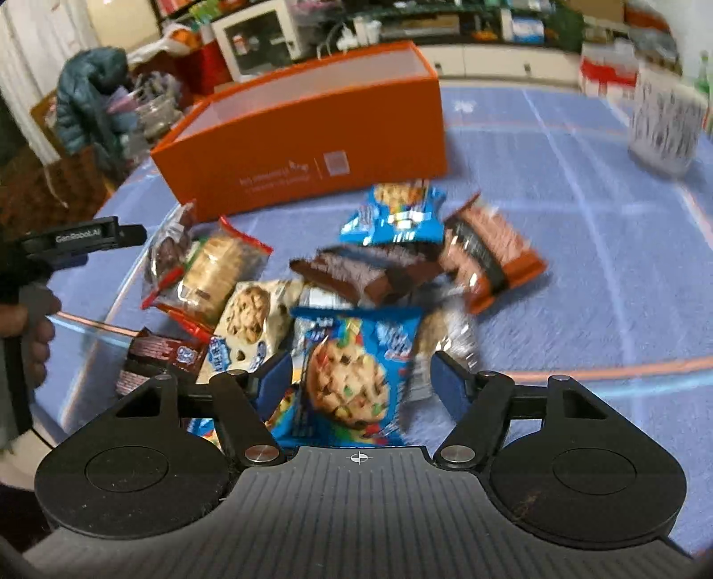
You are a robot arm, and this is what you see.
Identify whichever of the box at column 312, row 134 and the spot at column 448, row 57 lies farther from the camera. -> The spot at column 448, row 57
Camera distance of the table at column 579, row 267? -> Approx. 20.7 centimetres
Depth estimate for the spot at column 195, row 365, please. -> Approx. 21.1 centimetres
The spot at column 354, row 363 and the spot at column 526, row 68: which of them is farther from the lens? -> The spot at column 526, row 68
